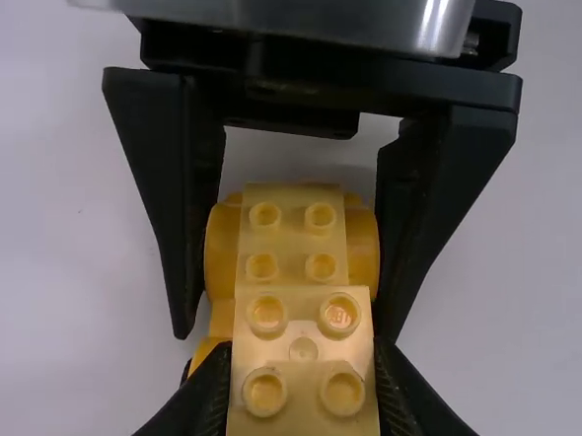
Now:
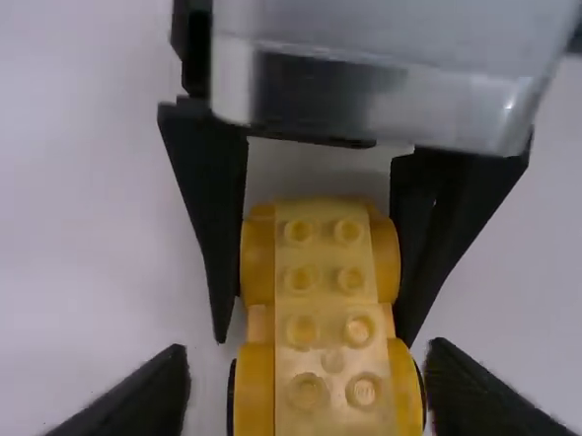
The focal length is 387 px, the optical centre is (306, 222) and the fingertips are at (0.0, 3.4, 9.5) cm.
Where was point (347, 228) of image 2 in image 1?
[319, 213]
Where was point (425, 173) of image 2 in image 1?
[408, 157]
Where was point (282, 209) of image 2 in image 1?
[250, 193]
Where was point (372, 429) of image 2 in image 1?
out of view
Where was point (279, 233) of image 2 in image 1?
[244, 217]
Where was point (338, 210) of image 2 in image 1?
[311, 195]
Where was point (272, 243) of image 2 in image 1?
[237, 227]
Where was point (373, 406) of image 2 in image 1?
[351, 419]
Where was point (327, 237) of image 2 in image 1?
[297, 222]
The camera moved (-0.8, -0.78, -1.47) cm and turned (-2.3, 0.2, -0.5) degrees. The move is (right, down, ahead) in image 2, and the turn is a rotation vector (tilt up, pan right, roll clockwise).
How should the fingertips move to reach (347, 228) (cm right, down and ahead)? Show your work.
Same point in image 1: (319, 213)
Lens distortion: small
Without the rotation = (319, 213) rotated by (2.3, -0.2, 0.5) degrees = (318, 198)
Shift in y = 198 - 228 = -30 px
Pixels from centre = 198 - 222 = -24 px
Depth = (focal length * move down - pixels from centre * move ahead) / shift = (387 * (-0.78) - (-24) * (-1.47)) / (-30) = (-301.86 - 35.28) / (-30) = -337.14 / (-30) = 11.2 cm
Right of the camera = (x - centre x) * depth / focal length = (347 - 306) * 11.2 / 387 = 1.2 cm
Down from the camera = (y - centre y) * depth / focal length = (228 - 222) * 11.2 / 387 = 0.2 cm
From the fingertips = (right, down, depth) - fingertips = (1.2, 0.2, 11.2) - (0.0, 3.4, 9.5) = (1.2, -3.2, 1.7) cm
Between the fingers? no
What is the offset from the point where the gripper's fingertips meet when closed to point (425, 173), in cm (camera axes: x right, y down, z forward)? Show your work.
Same point in image 1: (408, 157)
Lens distortion: small
Without the rotation = (408, 157) rotated by (2.3, -0.2, 0.5) degrees = (408, 142)
Shift in y = 142 - 173 = -31 px
Pixels from centre = 142 - 222 = -80 px
Depth = (focal length * move down - pixels from centre * move ahead) / shift = (387 * (-0.78) - (-80) * (-1.47)) / (-31) = (-301.86 - 117.6) / (-31) = -419.46 / (-31) = 13.5 cm
Right of the camera = (x - centre x) * depth / focal length = (425 - 306) * 13.5 / 387 = 4.2 cm
Down from the camera = (y - centre y) * depth / focal length = (173 - 222) * 13.5 / 387 = -1.7 cm
From the fingertips = (right, down, depth) - fingertips = (4.2, -1.7, 13.5) - (0.0, 3.4, 9.5) = (4.2, -5.1, 4.0) cm
Between the fingers? no
